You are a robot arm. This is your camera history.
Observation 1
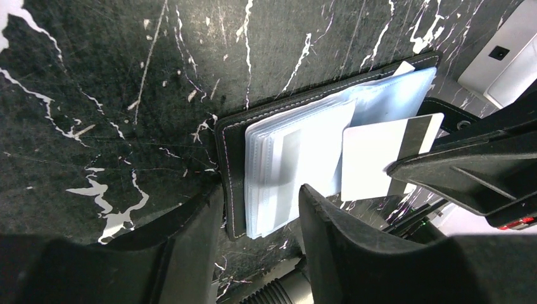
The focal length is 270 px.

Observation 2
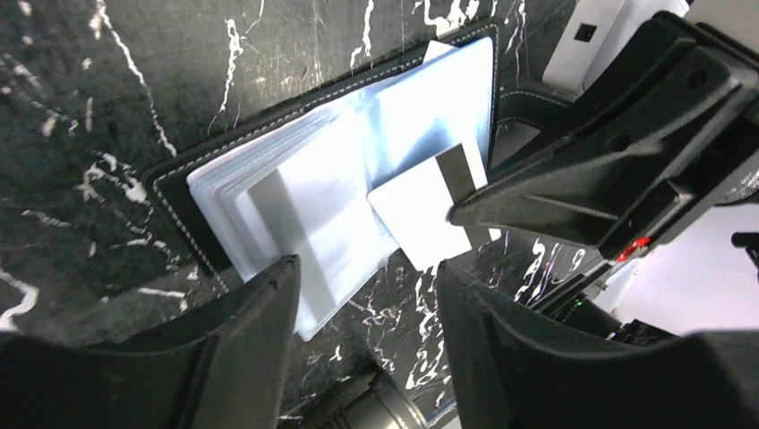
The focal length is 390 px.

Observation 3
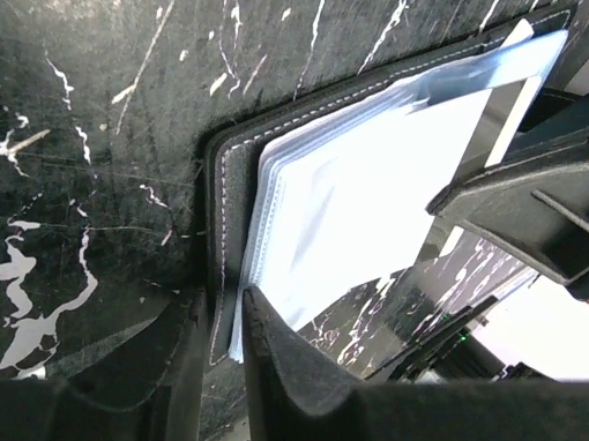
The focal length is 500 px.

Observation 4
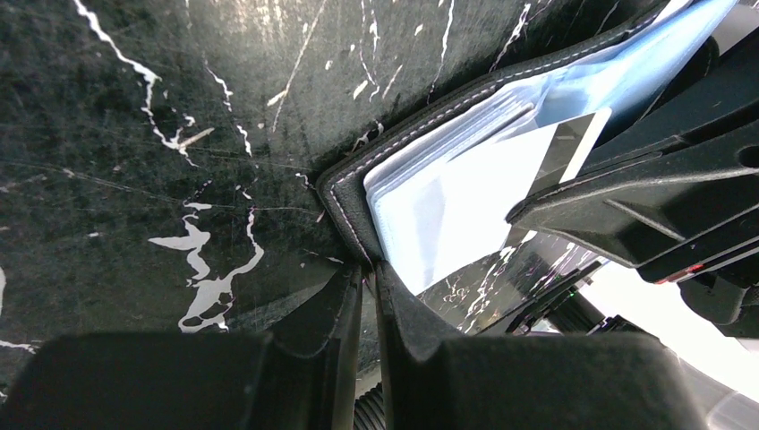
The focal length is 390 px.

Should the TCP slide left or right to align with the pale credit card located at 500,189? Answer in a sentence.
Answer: For the pale credit card located at 500,189, it's right.
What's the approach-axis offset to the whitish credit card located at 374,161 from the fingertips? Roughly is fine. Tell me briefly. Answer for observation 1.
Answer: 3 centimeters.
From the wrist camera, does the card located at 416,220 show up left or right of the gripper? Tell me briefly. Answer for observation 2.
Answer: My answer: right.
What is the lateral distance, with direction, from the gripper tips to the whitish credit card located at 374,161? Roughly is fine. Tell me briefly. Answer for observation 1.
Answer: Roughly 7 centimeters right.
